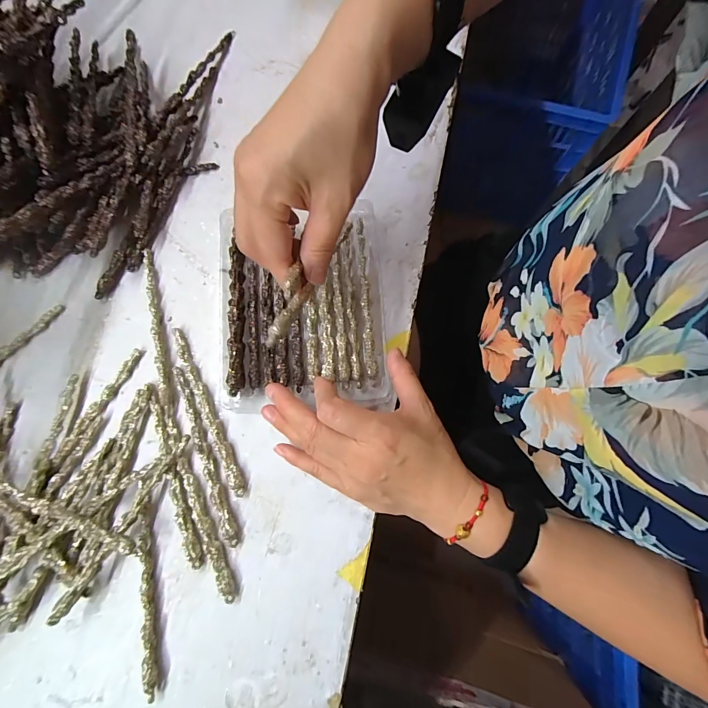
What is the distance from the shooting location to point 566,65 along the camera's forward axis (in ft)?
3.801

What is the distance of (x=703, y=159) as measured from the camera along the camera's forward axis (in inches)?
6.14

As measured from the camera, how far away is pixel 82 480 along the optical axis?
300mm

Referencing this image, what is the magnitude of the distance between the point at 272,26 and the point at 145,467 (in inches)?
18.23

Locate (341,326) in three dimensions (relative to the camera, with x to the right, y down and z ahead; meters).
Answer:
(-0.011, -0.025, 0.319)

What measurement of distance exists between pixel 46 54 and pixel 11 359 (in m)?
0.274

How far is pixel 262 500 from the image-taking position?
0.986 ft

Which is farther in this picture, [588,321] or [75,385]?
[75,385]

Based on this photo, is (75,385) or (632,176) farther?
(75,385)

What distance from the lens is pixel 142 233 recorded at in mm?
331

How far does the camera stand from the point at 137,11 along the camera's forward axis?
1.295 feet

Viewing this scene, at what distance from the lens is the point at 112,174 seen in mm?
328

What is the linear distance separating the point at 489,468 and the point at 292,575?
0.841ft

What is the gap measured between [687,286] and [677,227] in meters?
0.027

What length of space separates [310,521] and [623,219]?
0.291 metres

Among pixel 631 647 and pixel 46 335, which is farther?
pixel 46 335

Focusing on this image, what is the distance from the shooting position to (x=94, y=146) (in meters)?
0.329

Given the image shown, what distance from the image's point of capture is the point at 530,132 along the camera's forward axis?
0.869m

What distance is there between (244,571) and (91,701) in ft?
0.464

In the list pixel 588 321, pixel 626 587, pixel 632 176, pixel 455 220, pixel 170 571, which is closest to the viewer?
pixel 632 176

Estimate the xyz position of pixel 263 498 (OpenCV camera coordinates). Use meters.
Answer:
(-0.076, 0.120, 0.301)

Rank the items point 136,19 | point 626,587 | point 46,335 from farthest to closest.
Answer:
point 136,19 > point 46,335 > point 626,587

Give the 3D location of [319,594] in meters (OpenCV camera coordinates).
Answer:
(-0.028, 0.191, 0.286)
